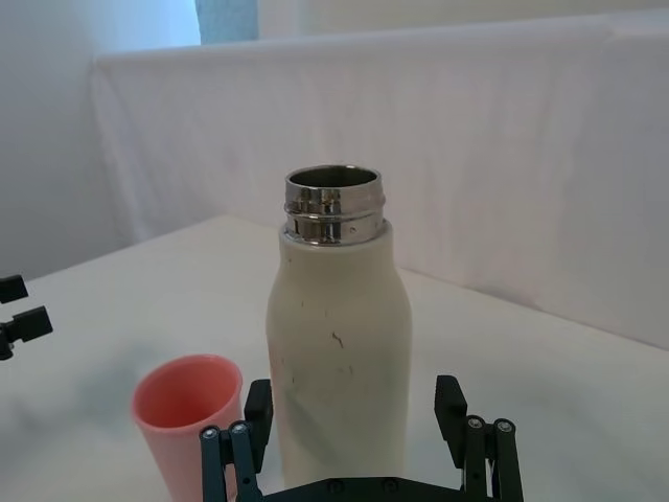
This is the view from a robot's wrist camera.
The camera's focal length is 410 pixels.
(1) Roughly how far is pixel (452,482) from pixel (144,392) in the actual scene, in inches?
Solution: 8.5 inches
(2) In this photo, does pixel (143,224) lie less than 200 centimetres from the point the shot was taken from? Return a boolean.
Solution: True
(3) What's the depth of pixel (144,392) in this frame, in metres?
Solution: 0.263 metres
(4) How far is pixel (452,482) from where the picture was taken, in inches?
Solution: 11.2 inches
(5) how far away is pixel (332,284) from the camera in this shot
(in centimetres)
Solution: 15.9 centimetres
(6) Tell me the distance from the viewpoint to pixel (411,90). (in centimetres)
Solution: 47.5 centimetres
